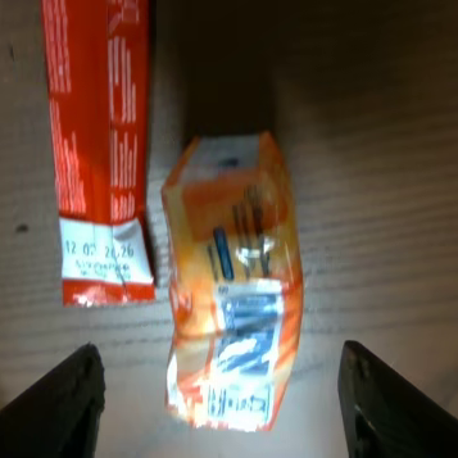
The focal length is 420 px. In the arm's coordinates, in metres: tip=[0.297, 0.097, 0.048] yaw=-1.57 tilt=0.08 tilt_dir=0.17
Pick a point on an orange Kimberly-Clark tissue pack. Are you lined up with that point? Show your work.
Orange Kimberly-Clark tissue pack: at (236, 280)
Spot straight below the gripper: (214, 353)
Offset right in the picture ~ 0.005 m
Offset up in the picture ~ 0.020 m
Picture right, in the arm's axes = (cos(yaw), sin(yaw)) = (cos(-1.57), sin(-1.57)) = (0.001, -1.000)
Picture up, in the arm's axes = (-sin(yaw), cos(yaw)) = (1.000, 0.001)
Move = offset right * picture right + offset up * picture up = 0.005 * (0.001, -1.000) + 0.020 * (1.000, 0.001) = (0.020, -0.005) m
New position = tip + move = (0.297, 0.097) + (0.020, -0.005) = (0.317, 0.092) m
Length of the move = sqrt(0.020**2 + (-0.005)**2) = 0.021 m
Lined up (within 0.02 m)? 0.021 >= 0.02, so no
